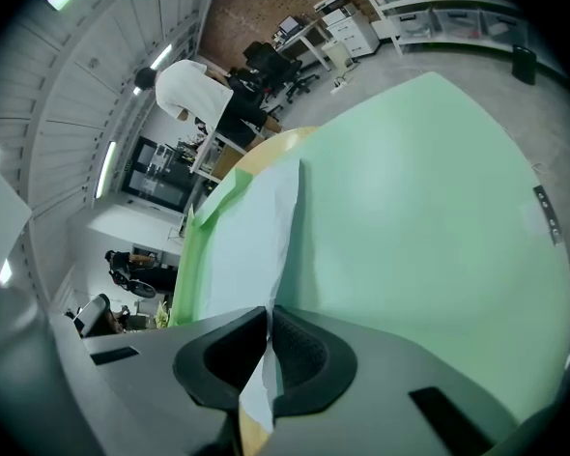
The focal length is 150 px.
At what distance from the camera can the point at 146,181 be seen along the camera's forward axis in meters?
3.383

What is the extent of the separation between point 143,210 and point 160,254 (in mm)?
2073

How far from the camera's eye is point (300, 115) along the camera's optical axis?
1685 millimetres

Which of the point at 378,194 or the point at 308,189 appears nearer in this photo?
the point at 378,194

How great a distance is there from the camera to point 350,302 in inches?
3.36

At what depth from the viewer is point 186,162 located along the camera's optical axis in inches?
73.36

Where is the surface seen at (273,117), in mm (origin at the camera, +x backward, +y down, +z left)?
(-2210, -1924, 165)

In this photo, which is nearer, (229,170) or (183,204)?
(229,170)

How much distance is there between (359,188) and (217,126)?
5.076 ft

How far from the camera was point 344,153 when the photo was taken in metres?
0.118

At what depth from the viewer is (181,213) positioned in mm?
4332

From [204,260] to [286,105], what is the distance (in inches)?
110.93

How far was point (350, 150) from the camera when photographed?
11.5 centimetres

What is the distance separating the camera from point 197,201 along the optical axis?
14.643 ft

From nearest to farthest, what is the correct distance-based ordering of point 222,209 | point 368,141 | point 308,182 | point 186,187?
point 368,141 → point 308,182 → point 222,209 → point 186,187

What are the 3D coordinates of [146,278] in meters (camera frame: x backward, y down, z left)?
(-1.498, 0.709, 1.963)

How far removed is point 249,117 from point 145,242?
3.046m
